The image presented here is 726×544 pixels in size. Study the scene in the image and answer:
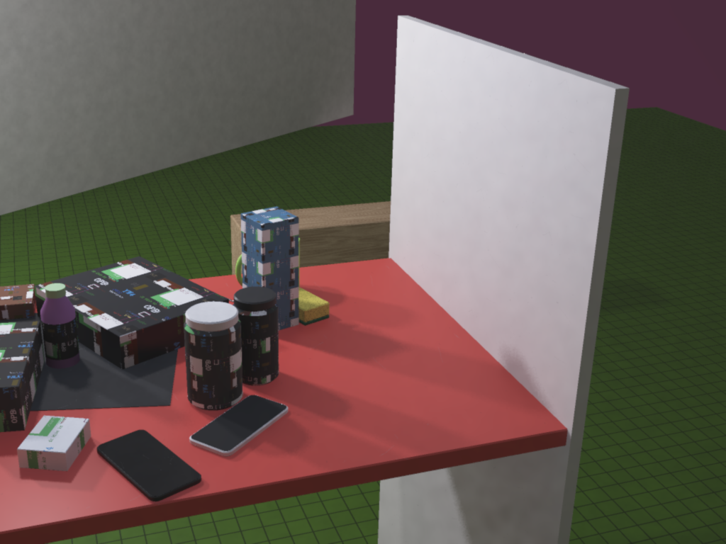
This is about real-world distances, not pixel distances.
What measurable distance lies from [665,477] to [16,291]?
178.8cm

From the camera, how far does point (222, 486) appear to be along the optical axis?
1.18 meters

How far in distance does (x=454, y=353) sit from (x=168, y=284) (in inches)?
20.22

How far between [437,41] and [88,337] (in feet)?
2.53

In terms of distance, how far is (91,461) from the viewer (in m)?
1.23

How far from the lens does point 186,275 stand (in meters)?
3.81

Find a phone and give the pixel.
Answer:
[149, 465]

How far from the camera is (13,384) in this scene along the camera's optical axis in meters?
1.27

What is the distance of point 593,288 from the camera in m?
1.24

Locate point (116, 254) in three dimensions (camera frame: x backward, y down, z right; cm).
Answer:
(-400.3, -7.5, -106.0)

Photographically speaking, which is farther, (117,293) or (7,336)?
(117,293)

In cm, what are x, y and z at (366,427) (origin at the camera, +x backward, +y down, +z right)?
(-132.3, 22.1, 0.6)

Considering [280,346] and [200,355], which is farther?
[280,346]

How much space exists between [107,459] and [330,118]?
17.620ft

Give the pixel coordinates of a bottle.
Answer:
(59,329)

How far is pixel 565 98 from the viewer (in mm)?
1247

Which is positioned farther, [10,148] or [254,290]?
[10,148]

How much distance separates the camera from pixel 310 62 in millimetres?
6097

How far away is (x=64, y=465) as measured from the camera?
47.31 inches
